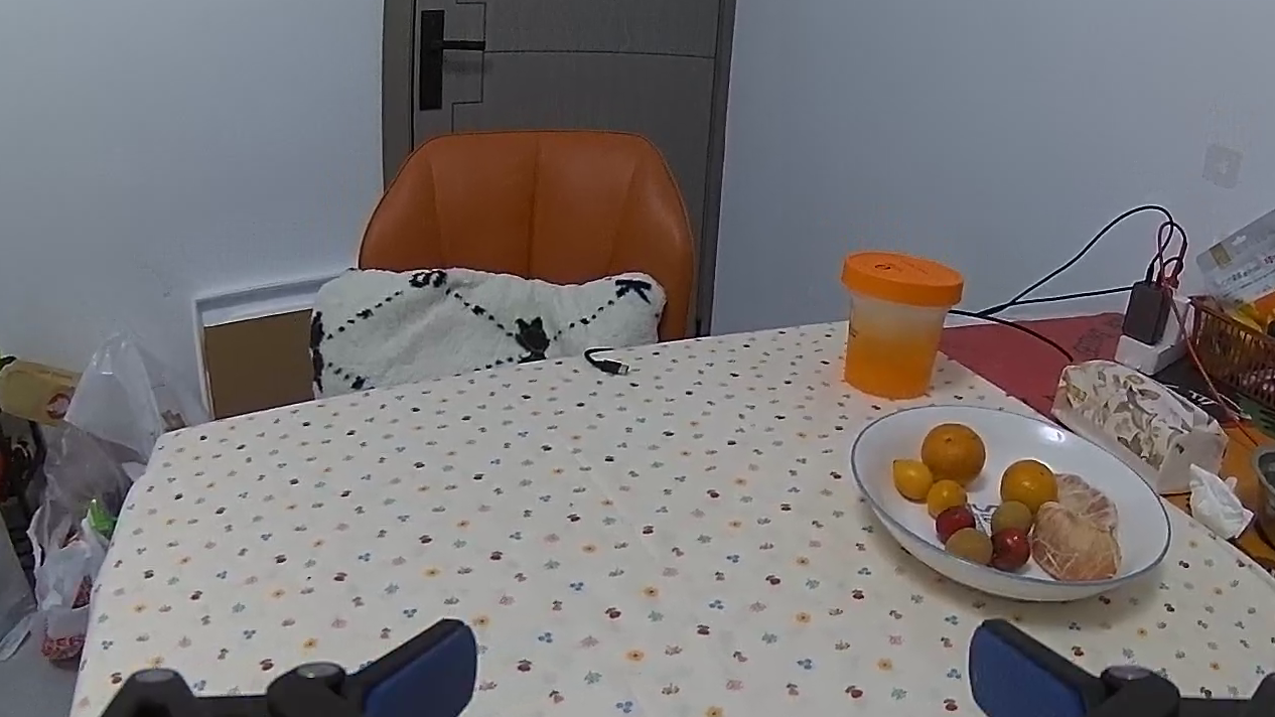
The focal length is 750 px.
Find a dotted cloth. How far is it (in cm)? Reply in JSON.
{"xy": [709, 640], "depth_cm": 35.1}
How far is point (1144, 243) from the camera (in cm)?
94.4
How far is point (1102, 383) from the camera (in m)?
0.556
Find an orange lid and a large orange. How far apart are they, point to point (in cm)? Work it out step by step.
Orange lid: at (893, 277), depth ~ 57.1 cm
Large orange: at (955, 454), depth ~ 46.7 cm
Difference in the image plane ~ 13.9 cm
Depth difference = 57.1 - 46.7 = 10.4 cm
Distance = sqrt(difference in the image plane**2 + depth difference**2) = sqrt(13.9**2 + 10.4**2) = 17.4 cm
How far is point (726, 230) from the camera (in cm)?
194.9
